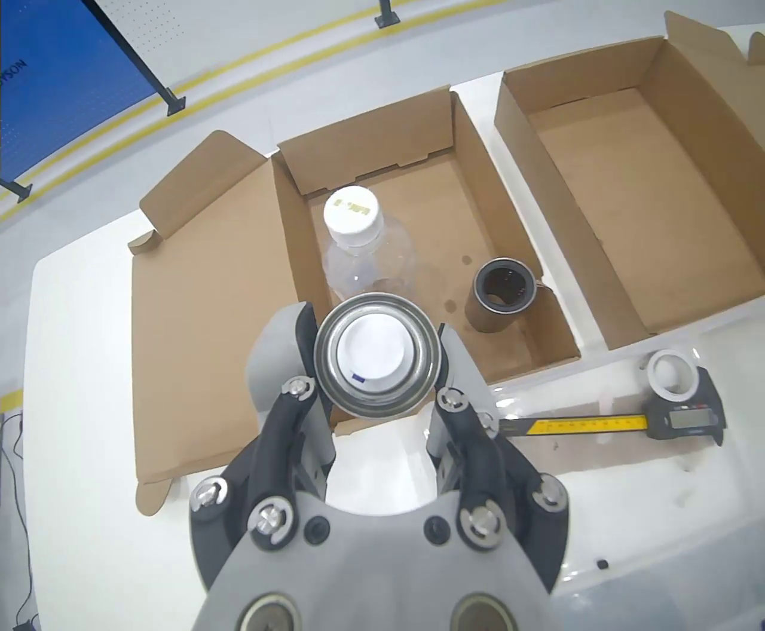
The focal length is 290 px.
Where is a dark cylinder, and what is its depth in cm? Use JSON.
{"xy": [503, 290], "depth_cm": 26.5}
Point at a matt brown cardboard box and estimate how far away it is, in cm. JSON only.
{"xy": [232, 250], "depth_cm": 32.6}
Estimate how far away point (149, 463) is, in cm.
31.4
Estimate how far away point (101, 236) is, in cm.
43.8
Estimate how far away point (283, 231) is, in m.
0.295
